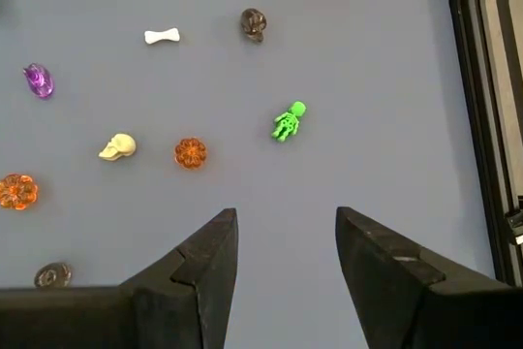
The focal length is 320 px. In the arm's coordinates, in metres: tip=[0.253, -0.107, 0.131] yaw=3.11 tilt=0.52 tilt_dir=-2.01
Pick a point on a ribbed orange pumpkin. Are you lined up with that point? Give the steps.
Ribbed orange pumpkin: pixel (190, 153)
Going straight down, the gripper lands at: (230, 216)
Offset right in the image: about -0.031 m
Offset up in the image: about 0.046 m
Image right, in the arm's axes = (cos(yaw), sin(yaw)) = (cos(3.11), sin(3.11)) = (-1.000, 0.032)
Image up, in the arm's axes = (-sin(yaw), cos(yaw)) = (-0.032, -1.000)
Move = offset right * image right + offset up * image up = -0.031 * (-1.000, 0.032) + 0.046 * (-0.032, -1.000) = (0.030, -0.047) m
Target = tip + move = (0.253, -0.107) + (0.030, -0.047) = (0.283, -0.154) m
Distance to move = sqrt(0.030^2 + (-0.047)^2) = 0.056 m
Lined up (within 0.02 m)? 0.056 >= 0.02, so no
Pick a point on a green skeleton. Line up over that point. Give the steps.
Green skeleton: pixel (287, 122)
Going straight down, the gripper lands at: (230, 216)
Offset right in the image: about 0.042 m
Offset up in the image: about 0.072 m
Image right, in the arm's axes = (cos(yaw), sin(yaw)) = (cos(3.11), sin(3.11)) = (-1.000, 0.032)
Image up, in the arm's axes = (-sin(yaw), cos(yaw)) = (-0.032, -1.000)
Move = offset right * image right + offset up * image up = 0.042 * (-1.000, 0.032) + 0.072 * (-0.032, -1.000) = (-0.044, -0.071) m
Target = tip + move = (0.253, -0.107) + (-0.044, -0.071) = (0.209, -0.178) m
Distance to move = sqrt((-0.044)^2 + (-0.071)^2) = 0.084 m
Lined up to begin with (within 0.02 m)? 0.084 >= 0.02, so no
